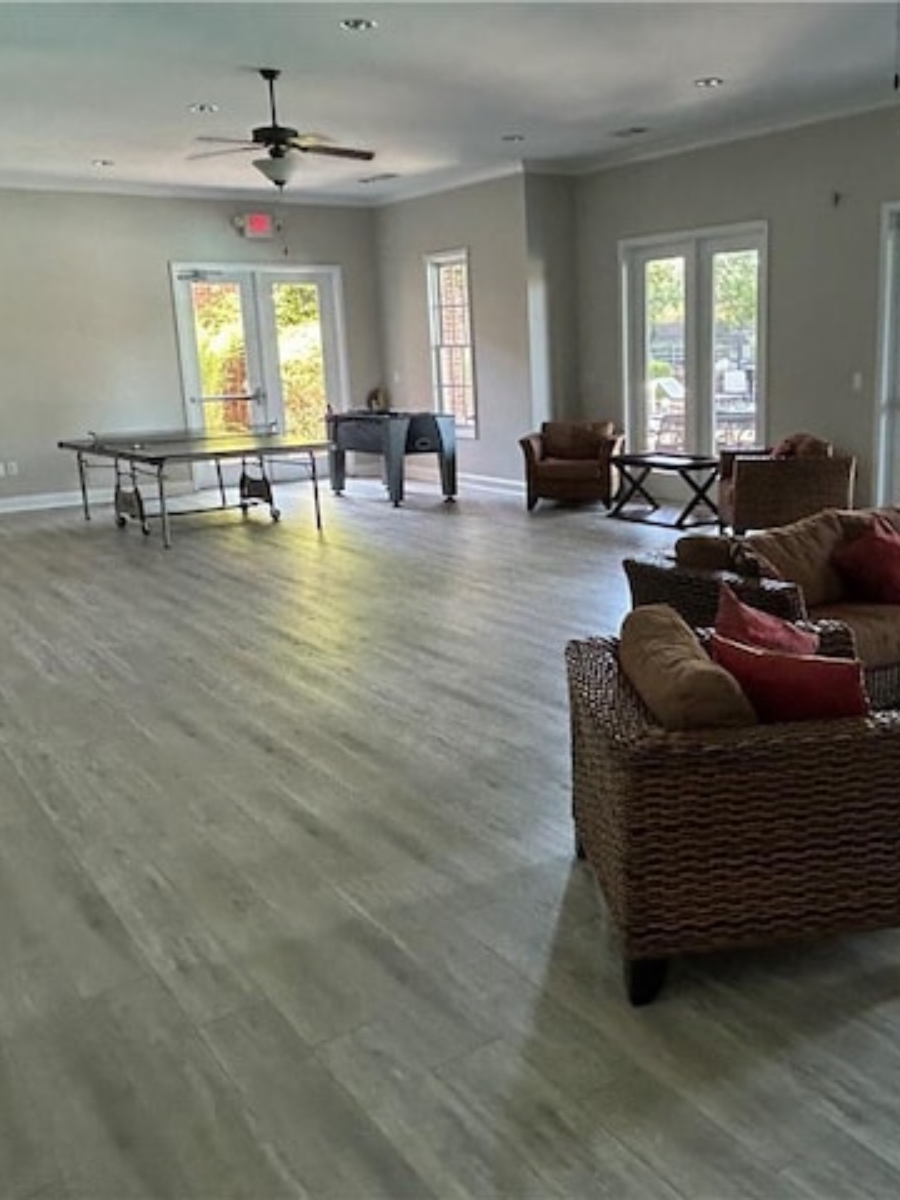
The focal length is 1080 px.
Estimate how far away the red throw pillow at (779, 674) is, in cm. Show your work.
Edges: (713, 659), (865, 686)
Actual size ≈ 32.2 cm
Size in the image = √((865 − 713)² + (686 − 659)²) = 154 px
Distance = focal length × actual size / size in the image = 1080 × 32.2 / 154 = 225.8 cm
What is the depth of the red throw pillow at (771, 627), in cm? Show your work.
Edges: (718, 596), (818, 652)
Actual size ≈ 27.4 cm
Size in the image = √((818 − 718)² + (652 − 596)²) = 115 px
Distance = focal length × actual size / size in the image = 1080 × 27.4 / 115 = 257.3 cm
